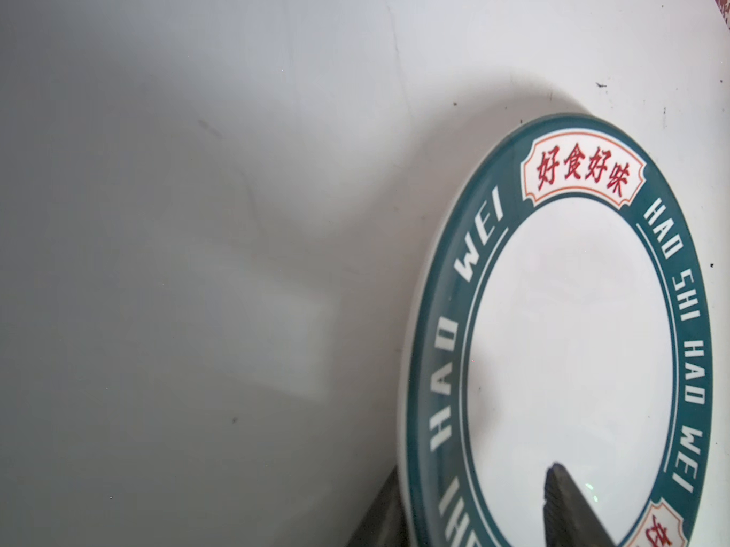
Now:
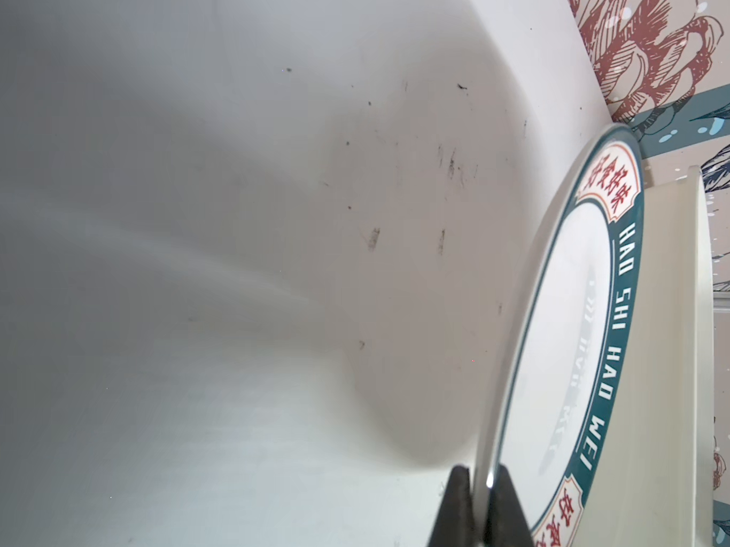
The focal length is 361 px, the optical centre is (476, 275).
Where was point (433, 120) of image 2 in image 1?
hidden
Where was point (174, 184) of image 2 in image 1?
[381, 227]
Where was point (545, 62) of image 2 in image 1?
[680, 39]
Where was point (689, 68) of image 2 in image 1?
out of view
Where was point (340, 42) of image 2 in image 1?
[495, 66]
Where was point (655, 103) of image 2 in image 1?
out of view
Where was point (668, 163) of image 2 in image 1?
out of view
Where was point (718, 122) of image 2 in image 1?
out of view
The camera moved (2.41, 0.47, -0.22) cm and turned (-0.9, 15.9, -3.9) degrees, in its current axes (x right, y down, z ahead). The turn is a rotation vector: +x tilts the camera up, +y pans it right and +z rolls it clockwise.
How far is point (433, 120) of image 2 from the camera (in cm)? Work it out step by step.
Match in image 1: hidden, so can't triangulate
Depth: about 16.7 cm
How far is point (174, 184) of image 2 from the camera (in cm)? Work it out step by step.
Match in image 1: (381, 227)
Lens distortion: small
Corrected for the turn = (381, 227) rotated by (0.9, -15.9, 3.9) degrees = (266, 204)
Parallax in x = 266 - 174 = 92 px
Pixels from centre = 266 - 476 = -210 px
Depth = (focal length * move right - pixels from centre * move ahead) / parallax = (361 * 2.41 - (-210) * (-0.22)) / 92 = (870.01 - 46.2) / 92 = 823.81 / 92 = 9.0 cm
